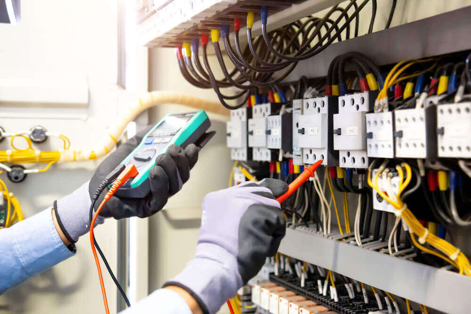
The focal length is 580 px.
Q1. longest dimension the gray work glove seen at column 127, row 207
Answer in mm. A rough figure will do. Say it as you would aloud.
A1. two hundred seventeen millimetres

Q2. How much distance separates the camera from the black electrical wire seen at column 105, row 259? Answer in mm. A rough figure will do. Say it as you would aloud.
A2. seven hundred ninety-eight millimetres

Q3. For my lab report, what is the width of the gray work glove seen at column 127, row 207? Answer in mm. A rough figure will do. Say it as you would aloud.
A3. one hundred millimetres

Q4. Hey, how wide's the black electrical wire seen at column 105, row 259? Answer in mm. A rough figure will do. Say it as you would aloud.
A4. five millimetres

